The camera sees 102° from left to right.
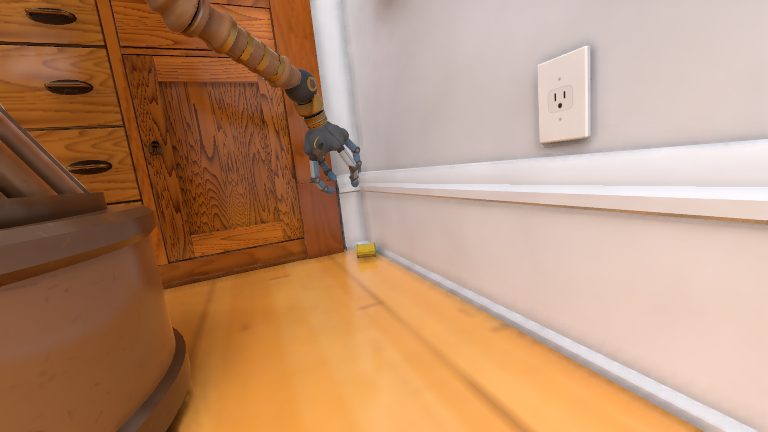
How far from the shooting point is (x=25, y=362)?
0.25 metres

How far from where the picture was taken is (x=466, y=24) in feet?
1.85

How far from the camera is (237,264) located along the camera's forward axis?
1035 millimetres

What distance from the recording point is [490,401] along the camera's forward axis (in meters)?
0.38

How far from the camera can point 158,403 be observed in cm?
35.9

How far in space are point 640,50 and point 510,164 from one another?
8.34 inches

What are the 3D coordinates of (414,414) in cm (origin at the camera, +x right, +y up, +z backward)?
(3.7, -23.9, -37.4)

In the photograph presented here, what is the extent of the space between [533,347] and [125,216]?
574 millimetres

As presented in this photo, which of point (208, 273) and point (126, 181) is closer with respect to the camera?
point (126, 181)

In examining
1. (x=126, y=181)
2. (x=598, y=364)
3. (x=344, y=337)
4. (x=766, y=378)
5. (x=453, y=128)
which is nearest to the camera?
(x=766, y=378)

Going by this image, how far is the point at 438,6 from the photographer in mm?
627

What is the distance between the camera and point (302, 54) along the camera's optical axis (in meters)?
1.04

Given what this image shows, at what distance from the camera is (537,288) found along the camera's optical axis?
490 millimetres

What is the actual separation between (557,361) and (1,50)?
1378 millimetres

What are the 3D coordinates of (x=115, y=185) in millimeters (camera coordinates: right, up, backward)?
(-762, 87, -884)

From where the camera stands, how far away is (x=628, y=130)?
35.8 centimetres

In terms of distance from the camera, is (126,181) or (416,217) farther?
(126,181)

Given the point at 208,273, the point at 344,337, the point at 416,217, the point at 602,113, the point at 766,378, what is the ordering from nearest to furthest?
1. the point at 766,378
2. the point at 602,113
3. the point at 344,337
4. the point at 416,217
5. the point at 208,273

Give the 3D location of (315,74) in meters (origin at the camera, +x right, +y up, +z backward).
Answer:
(-0.233, 0.482, -1.061)

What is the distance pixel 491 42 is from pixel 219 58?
83.3cm

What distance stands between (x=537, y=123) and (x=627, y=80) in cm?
12.3

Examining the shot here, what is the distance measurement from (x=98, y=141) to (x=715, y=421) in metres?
1.31

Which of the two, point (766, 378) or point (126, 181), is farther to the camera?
point (126, 181)
